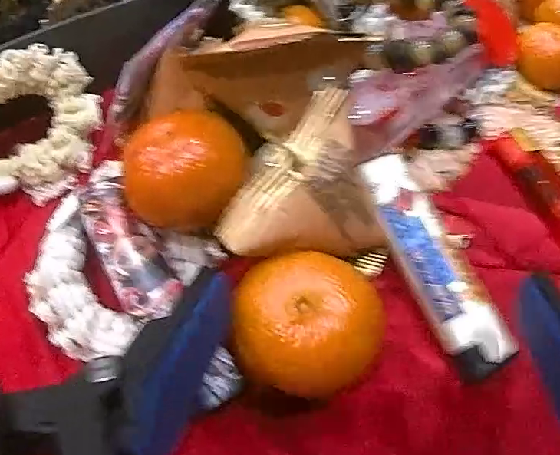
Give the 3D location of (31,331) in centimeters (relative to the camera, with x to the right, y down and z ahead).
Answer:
(-8.3, 3.6, 13.7)

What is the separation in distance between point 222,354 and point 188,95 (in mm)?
79

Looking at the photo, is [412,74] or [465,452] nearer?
[465,452]

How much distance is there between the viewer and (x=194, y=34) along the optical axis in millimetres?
153

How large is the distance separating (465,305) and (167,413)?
91mm

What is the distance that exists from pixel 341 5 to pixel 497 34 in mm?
76

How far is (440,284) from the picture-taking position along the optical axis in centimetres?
13.5

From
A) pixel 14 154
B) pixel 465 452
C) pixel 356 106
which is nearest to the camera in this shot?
pixel 465 452

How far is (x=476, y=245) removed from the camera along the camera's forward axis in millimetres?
157

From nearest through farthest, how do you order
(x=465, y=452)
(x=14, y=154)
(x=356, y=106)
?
(x=465, y=452) → (x=356, y=106) → (x=14, y=154)

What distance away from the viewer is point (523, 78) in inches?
8.09

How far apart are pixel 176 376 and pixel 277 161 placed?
66 millimetres

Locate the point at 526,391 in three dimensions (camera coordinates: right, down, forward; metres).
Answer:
(0.073, 0.055, 0.127)

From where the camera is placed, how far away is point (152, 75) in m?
0.148

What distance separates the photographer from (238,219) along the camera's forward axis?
0.123m

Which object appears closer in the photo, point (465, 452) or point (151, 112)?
point (465, 452)

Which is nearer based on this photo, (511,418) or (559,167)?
(511,418)

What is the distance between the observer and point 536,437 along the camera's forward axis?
0.118 m

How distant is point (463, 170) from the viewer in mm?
176

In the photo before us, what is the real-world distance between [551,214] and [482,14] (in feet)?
0.334

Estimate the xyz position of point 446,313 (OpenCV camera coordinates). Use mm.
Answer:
(49, 27, 133)

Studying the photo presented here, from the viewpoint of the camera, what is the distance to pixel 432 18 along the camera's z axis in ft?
0.589

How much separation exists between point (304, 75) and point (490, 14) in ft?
0.398
